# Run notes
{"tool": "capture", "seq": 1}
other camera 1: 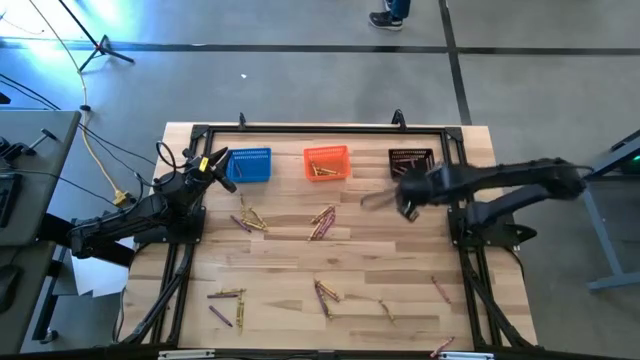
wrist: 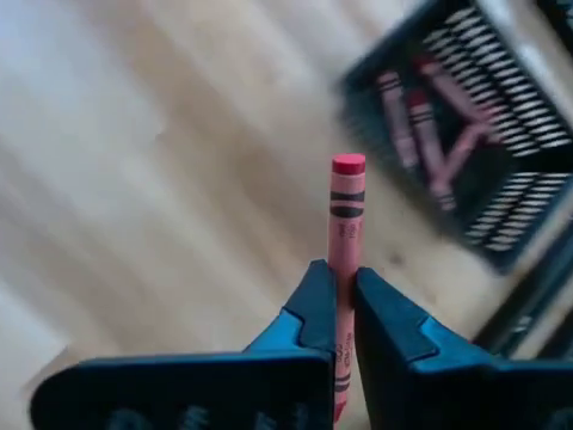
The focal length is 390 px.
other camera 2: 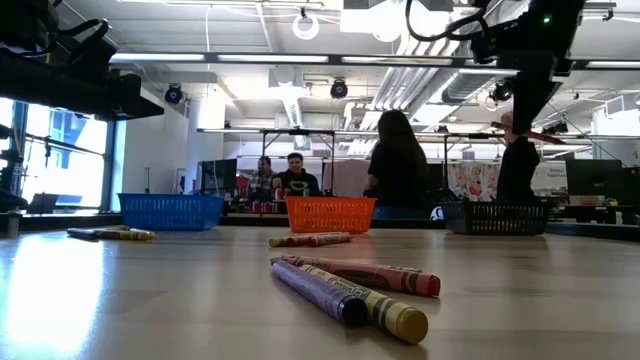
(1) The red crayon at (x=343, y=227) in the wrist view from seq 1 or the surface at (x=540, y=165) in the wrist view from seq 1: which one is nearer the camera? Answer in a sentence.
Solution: The red crayon at (x=343, y=227) in the wrist view from seq 1 is closer to the camera.
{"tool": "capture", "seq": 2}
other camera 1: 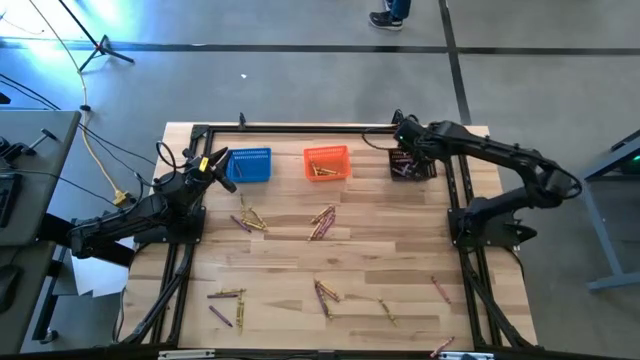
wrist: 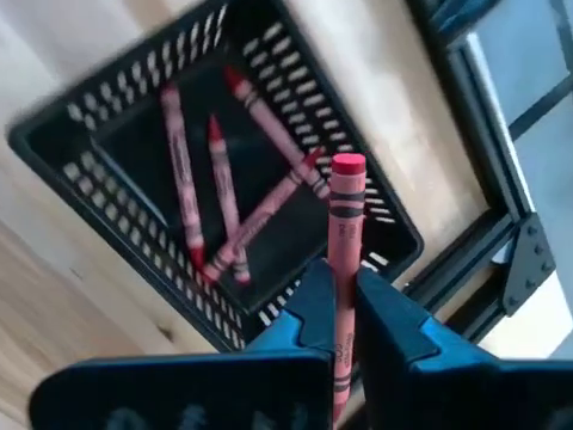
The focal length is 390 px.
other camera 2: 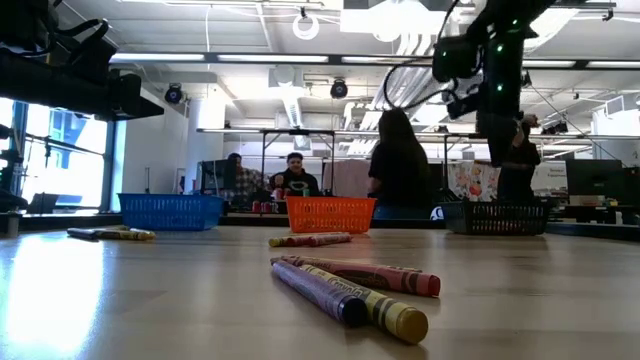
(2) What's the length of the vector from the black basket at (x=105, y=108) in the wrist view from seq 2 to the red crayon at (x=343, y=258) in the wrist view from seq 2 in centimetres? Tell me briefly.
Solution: approx 12.7 centimeters
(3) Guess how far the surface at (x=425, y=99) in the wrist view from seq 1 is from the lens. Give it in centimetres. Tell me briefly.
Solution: It's roughly 27.3 centimeters from the lens.
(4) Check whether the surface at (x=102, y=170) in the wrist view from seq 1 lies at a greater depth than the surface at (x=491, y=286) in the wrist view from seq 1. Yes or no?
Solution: no
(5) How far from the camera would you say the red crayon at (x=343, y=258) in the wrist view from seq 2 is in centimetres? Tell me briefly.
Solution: The depth is 9.9 centimeters.
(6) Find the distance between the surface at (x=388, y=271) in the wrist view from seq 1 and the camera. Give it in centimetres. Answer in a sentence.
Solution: The camera is 27.2 centimeters from the surface at (x=388, y=271) in the wrist view from seq 1.
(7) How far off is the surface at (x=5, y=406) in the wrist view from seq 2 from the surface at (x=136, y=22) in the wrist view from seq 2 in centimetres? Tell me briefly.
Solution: 19.7 centimeters or so.
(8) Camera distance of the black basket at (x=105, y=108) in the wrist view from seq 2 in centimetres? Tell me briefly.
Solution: That's 16.8 centimeters.
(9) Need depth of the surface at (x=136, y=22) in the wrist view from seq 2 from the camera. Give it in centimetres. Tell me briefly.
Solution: Estimated at 18.6 centimeters.
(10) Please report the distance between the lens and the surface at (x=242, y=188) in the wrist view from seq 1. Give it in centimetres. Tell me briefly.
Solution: About 25.1 centimeters from the camera.
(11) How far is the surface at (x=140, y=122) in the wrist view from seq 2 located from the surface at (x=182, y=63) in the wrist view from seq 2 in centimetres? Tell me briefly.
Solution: 3.5 centimeters
